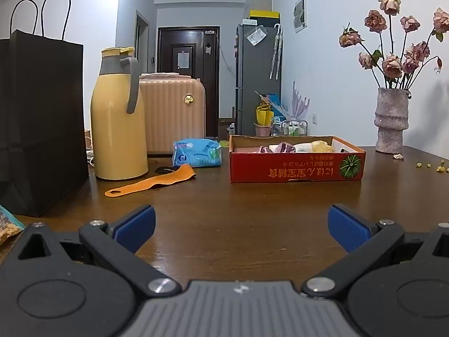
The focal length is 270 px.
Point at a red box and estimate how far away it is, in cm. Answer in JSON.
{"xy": [248, 167], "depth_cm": 59.6}
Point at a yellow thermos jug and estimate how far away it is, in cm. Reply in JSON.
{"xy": [117, 113], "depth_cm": 55.8}
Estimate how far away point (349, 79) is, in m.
1.645
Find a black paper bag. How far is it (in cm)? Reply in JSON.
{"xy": [31, 77], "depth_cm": 35.8}
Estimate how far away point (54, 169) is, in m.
0.441
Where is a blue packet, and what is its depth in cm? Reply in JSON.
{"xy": [196, 152], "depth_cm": 71.3}
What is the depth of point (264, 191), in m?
0.559
